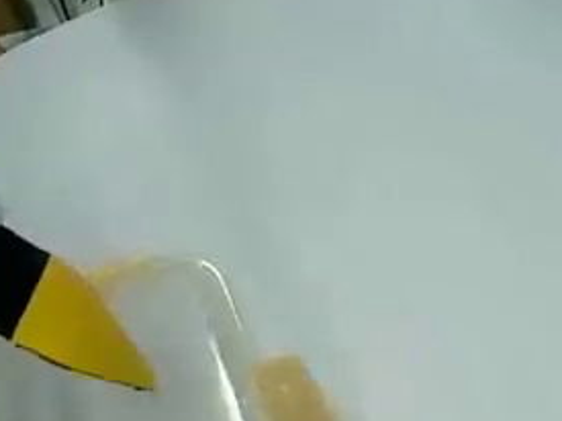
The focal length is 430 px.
Seen from the camera, the spot at 52,375 lies at a depth of 20.0 cm.
Seen from the camera, the spot at 444,182 lies at a depth of 26.6 cm.
Seen from the camera, the spot at 268,156 lies at a depth of 28.3 cm.
Seen from the camera, the spot at 129,27 lies at a depth of 40.7 cm.
